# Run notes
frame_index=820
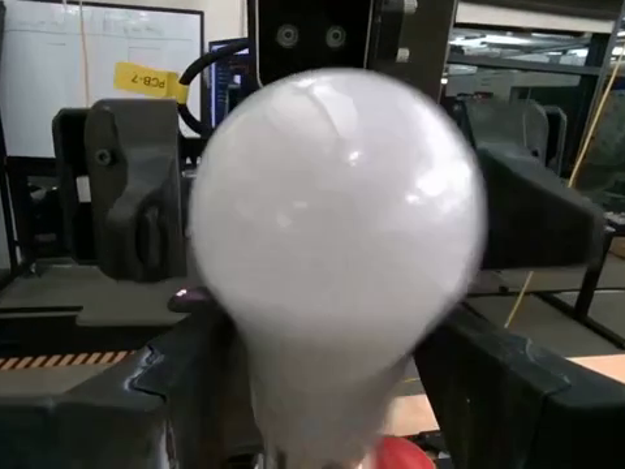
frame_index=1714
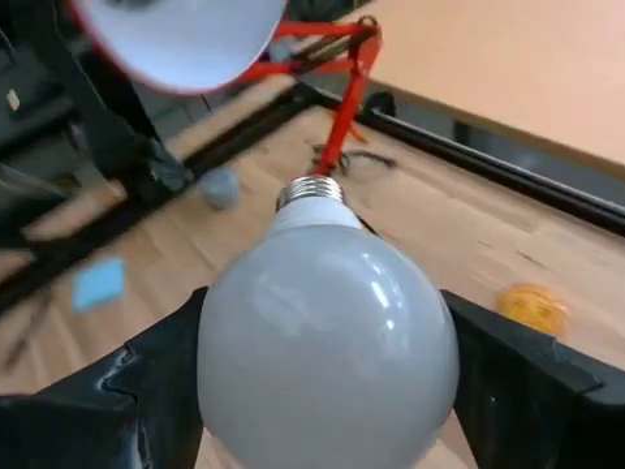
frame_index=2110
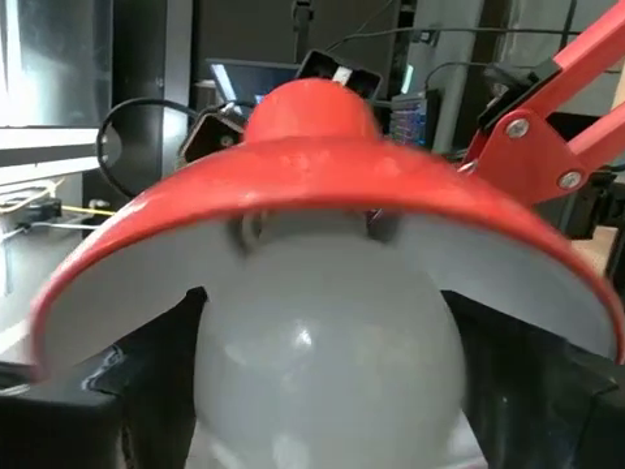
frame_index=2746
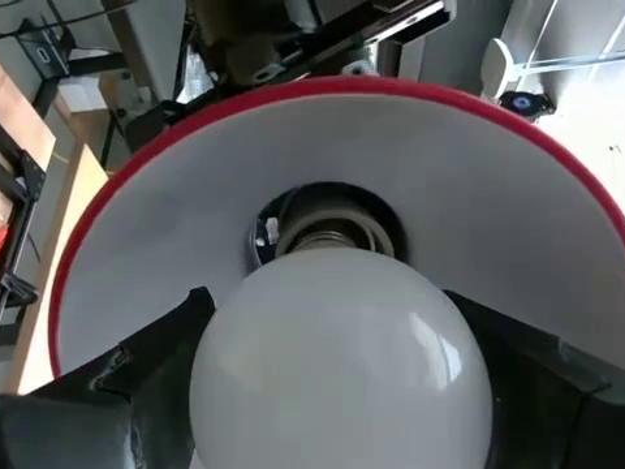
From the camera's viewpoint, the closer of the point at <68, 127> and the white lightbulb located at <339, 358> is the white lightbulb located at <339, 358>.
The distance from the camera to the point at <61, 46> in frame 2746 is 2.2m.
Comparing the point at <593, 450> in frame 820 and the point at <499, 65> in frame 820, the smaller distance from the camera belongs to the point at <593, 450> in frame 820.
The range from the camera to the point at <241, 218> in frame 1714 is 0.7m.
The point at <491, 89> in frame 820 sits 4.1m from the camera.
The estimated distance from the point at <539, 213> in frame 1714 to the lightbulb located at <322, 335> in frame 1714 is 0.5m.
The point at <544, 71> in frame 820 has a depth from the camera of 4.1m.
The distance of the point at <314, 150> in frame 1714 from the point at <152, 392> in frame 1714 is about 0.7m.
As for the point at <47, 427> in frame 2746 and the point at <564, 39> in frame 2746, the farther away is the point at <564, 39> in frame 2746.
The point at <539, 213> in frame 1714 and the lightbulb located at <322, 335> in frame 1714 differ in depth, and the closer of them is the lightbulb located at <322, 335> in frame 1714.
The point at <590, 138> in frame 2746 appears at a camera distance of 2.9m.
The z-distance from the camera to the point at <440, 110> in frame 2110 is 0.9m.
